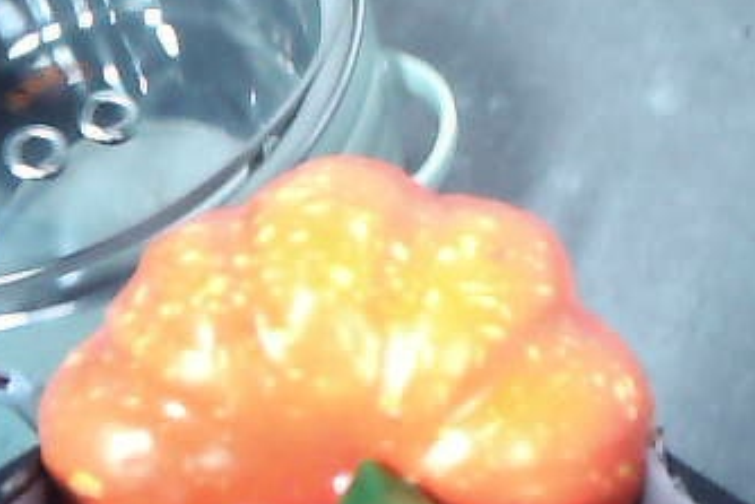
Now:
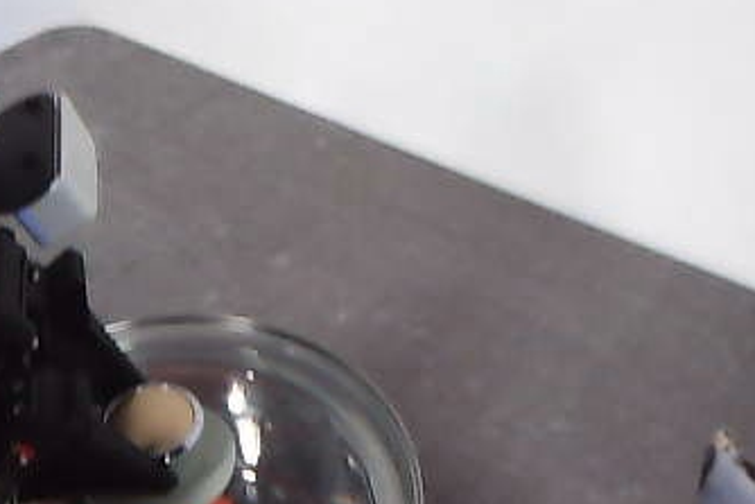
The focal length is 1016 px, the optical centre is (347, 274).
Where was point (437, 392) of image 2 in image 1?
out of view
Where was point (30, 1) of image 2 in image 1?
out of view
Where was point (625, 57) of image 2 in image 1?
out of view
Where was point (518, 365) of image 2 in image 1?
out of view
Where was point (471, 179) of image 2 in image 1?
out of view
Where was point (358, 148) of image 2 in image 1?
out of view
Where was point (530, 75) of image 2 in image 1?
out of view
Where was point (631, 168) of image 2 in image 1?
out of view
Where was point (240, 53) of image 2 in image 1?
out of view
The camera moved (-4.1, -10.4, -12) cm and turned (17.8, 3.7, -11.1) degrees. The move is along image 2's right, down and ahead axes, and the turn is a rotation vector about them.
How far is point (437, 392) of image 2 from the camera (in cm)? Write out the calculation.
In image 1: out of view, so can't triangulate
Depth by eye ≈ 72.4 cm
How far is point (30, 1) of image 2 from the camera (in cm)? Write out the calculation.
In image 1: out of view, so can't triangulate
Depth by eye ≈ 114.9 cm
